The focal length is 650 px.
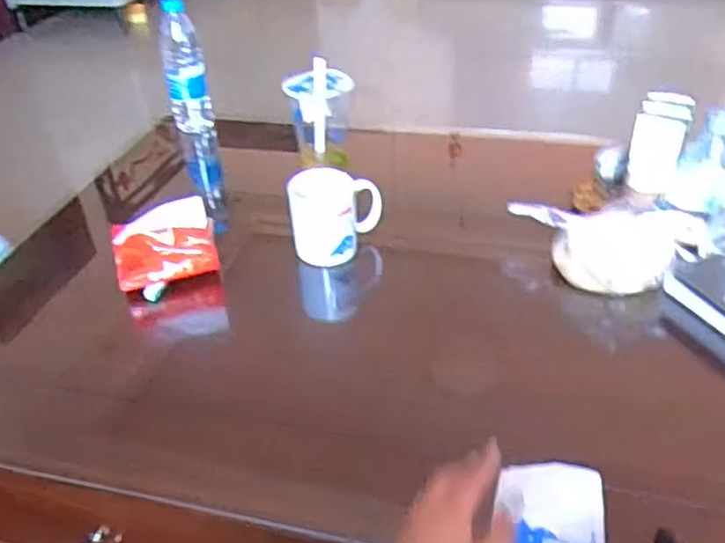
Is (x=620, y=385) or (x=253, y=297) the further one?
(x=253, y=297)

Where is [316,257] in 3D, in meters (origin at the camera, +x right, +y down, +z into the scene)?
(-0.059, -0.018, 0.841)

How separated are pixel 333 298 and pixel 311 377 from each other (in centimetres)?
123.0

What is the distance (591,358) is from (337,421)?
115.8 cm

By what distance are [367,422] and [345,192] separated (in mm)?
1258

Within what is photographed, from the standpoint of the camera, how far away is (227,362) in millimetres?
2137

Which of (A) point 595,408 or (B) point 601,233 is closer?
(B) point 601,233

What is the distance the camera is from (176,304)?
2.800 ft

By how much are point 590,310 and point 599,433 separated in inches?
12.96

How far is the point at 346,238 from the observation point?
83.2 cm

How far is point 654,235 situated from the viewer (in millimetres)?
779

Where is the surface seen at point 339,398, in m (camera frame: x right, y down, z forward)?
(-0.072, 0.393, 2.020)

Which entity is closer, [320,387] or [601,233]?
[601,233]

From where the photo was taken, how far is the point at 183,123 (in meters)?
1.16

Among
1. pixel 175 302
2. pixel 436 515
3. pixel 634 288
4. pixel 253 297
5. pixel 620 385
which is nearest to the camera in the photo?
pixel 436 515

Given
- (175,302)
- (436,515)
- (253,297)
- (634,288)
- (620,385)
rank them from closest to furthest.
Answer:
(436,515) → (634,288) → (175,302) → (620,385) → (253,297)

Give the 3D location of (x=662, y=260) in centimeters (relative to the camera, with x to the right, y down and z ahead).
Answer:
(34.8, -1.3, 76.3)

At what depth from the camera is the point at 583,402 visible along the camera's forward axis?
105.0 cm

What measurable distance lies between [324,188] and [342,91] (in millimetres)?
141

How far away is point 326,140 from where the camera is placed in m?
0.91

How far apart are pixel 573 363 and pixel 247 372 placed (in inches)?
51.19

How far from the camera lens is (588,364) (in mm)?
1041

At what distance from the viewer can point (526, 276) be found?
89.8 centimetres
